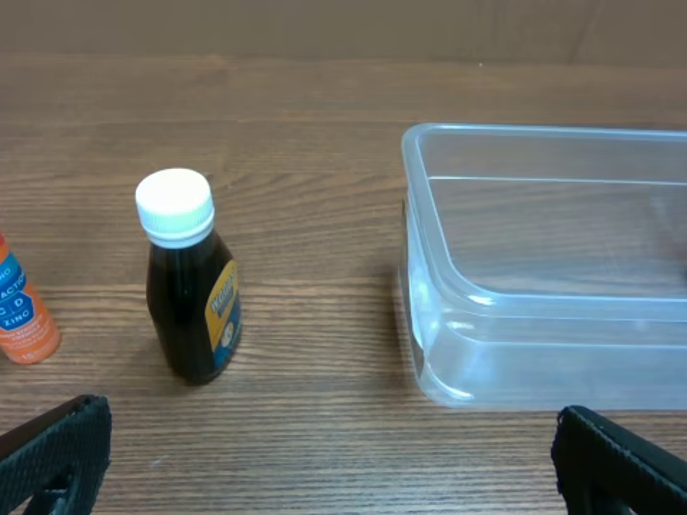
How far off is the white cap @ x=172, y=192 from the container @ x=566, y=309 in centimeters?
15.8 cm
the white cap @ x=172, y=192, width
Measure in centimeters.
2.8 cm
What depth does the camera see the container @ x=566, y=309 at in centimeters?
17.2 cm
